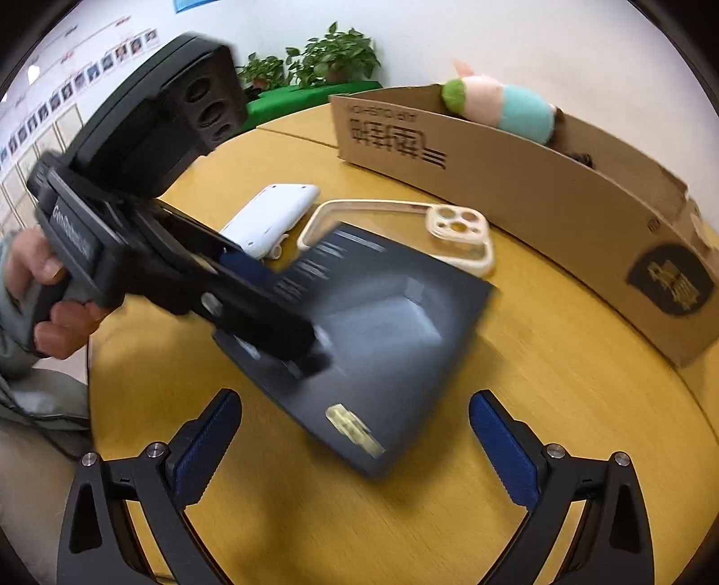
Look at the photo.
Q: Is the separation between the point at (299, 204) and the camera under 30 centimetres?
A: yes
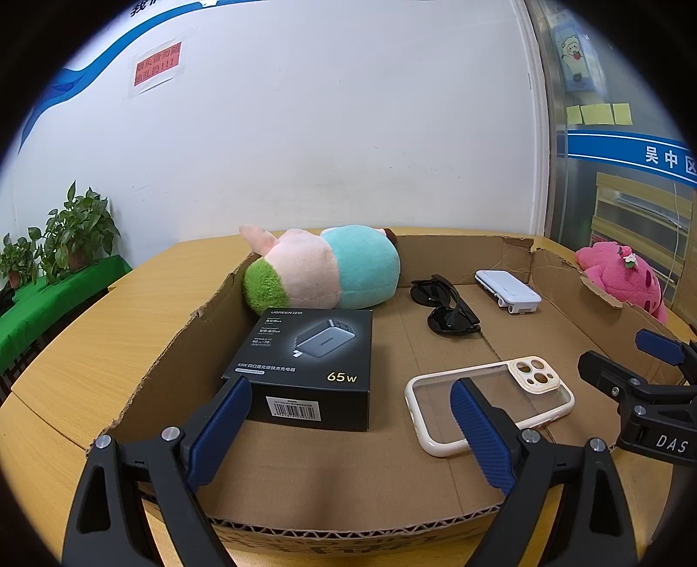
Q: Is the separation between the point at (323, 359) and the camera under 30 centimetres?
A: yes
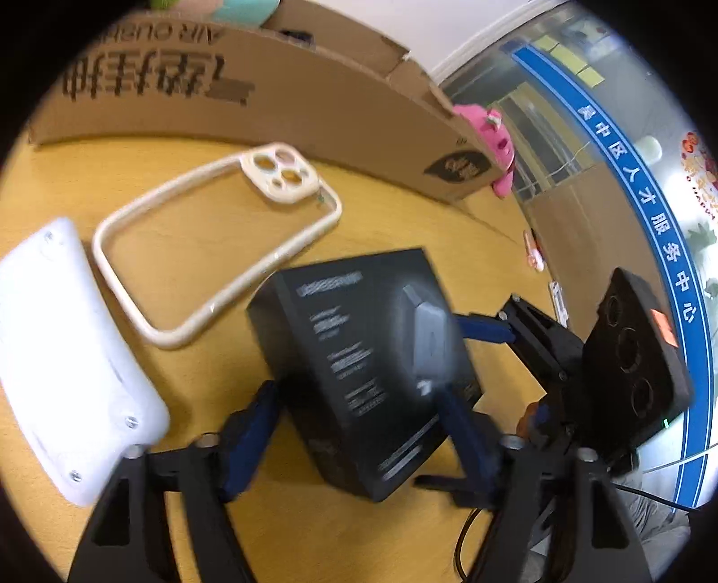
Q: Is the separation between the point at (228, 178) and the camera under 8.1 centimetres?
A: no
